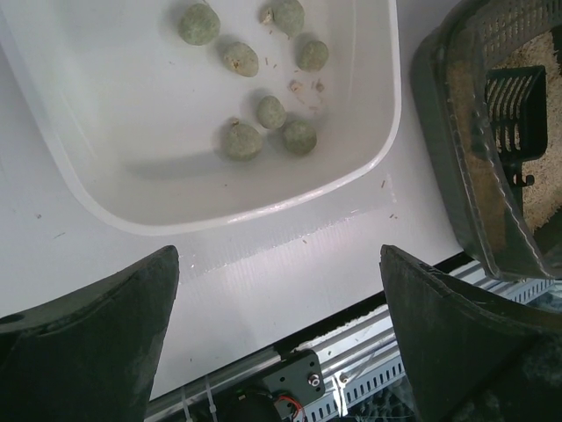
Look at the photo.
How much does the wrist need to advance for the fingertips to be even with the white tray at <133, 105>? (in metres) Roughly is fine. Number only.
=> 0.18
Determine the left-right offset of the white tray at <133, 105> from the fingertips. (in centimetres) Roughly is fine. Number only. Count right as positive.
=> -13
